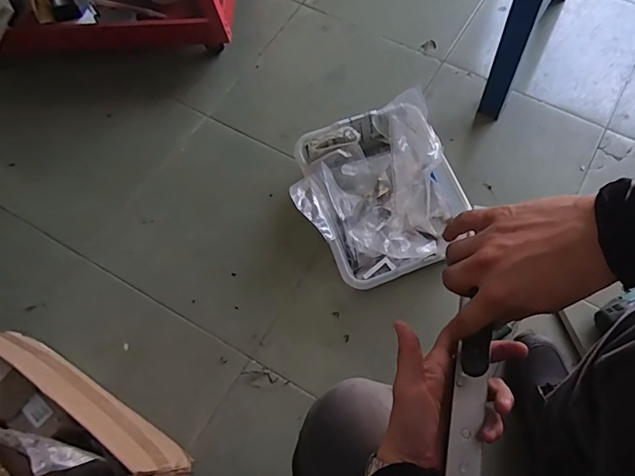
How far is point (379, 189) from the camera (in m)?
0.820
